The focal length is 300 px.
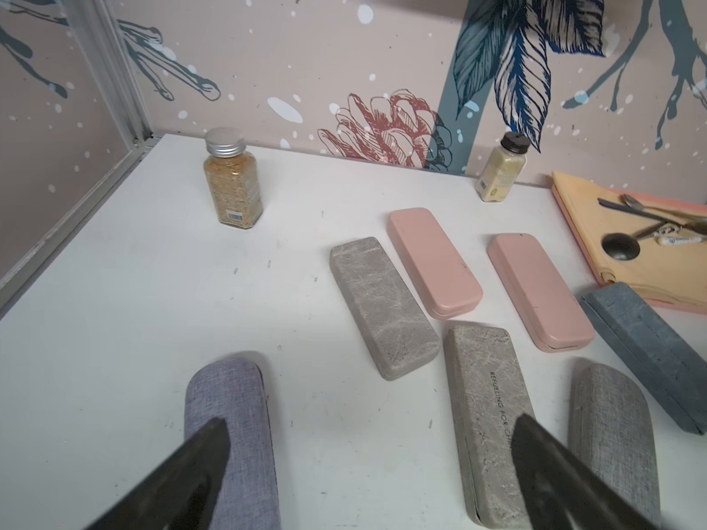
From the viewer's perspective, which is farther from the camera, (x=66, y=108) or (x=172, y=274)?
(x=66, y=108)

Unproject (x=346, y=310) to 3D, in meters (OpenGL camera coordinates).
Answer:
(-0.007, -0.051, -0.358)

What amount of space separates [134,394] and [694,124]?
37.57 inches

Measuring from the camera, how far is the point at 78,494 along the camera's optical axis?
0.781 feet

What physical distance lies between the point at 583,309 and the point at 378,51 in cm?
47.7

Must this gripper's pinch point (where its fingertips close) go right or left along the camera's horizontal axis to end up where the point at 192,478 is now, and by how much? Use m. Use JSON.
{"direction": "left", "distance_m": 0.046}

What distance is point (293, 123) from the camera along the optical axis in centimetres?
56.2

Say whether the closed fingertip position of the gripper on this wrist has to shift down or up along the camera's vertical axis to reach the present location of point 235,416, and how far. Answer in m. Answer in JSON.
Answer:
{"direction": "down", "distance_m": 0.064}

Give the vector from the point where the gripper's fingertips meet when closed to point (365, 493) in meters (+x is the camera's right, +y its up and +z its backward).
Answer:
(0.006, -0.130, -0.156)

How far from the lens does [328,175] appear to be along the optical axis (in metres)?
0.52

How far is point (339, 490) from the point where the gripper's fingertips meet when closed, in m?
0.20

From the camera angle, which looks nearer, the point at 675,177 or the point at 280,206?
the point at 280,206

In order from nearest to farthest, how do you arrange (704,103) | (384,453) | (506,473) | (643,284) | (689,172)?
(506,473), (384,453), (643,284), (704,103), (689,172)

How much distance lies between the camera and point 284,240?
1.360 ft

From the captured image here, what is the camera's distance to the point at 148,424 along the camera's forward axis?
0.884 ft

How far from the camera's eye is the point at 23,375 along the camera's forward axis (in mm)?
284

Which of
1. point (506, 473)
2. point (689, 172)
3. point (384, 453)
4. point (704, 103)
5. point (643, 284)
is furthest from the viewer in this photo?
point (689, 172)

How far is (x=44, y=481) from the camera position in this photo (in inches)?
9.48

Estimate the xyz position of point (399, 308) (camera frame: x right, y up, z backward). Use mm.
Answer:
(51, -44, -324)

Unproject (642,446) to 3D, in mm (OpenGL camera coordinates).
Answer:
(259, -153, -257)

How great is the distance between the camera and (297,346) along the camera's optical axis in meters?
0.32

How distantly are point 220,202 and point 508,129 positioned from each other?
52.4cm

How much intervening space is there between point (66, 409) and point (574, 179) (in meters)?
0.77

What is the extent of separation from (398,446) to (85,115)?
62.1 cm

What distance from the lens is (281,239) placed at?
41.5 centimetres

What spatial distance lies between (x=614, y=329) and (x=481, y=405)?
224mm

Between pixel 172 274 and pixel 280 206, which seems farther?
pixel 280 206
